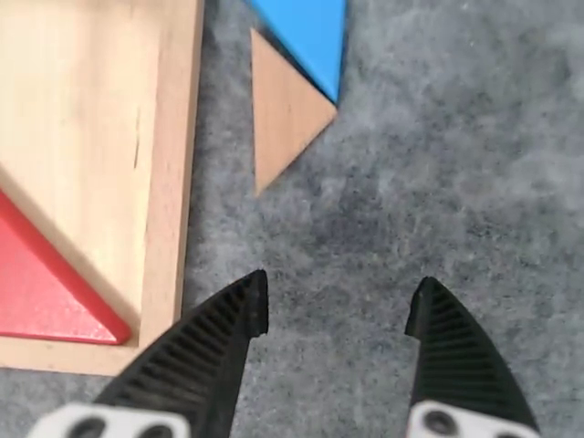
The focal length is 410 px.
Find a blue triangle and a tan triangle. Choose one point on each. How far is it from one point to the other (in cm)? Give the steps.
Blue triangle: at (309, 32), depth ~ 11.8 cm
Tan triangle: at (283, 119), depth ~ 12.0 cm
Gap in the image plane ~ 2.6 cm
Depth gap = 12.0 - 11.8 = 0.2 cm
Straight-line distance = sqrt(gap in the image plane**2 + depth gap**2) = sqrt(2.6**2 + 0.2**2) = 2.6 cm
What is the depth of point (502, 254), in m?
0.136
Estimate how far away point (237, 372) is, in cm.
10.1
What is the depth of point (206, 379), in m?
0.085
